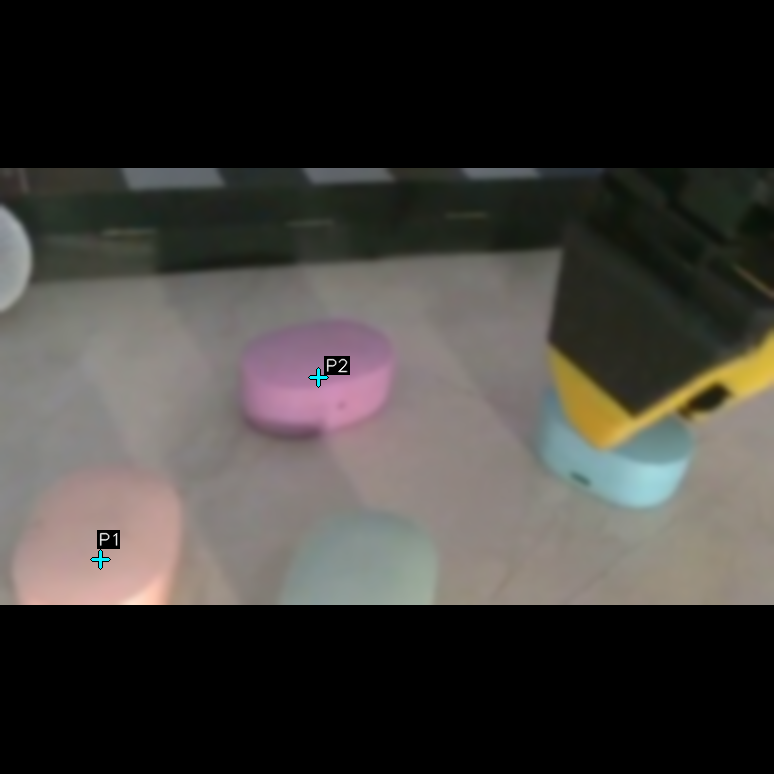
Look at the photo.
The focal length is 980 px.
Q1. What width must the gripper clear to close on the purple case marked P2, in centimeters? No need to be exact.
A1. I'd put it at 6 cm.

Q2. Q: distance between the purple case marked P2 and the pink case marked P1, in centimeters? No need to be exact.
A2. approx 11 cm

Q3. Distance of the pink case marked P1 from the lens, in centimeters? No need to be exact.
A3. Roughly 26 cm from the viewpoint.

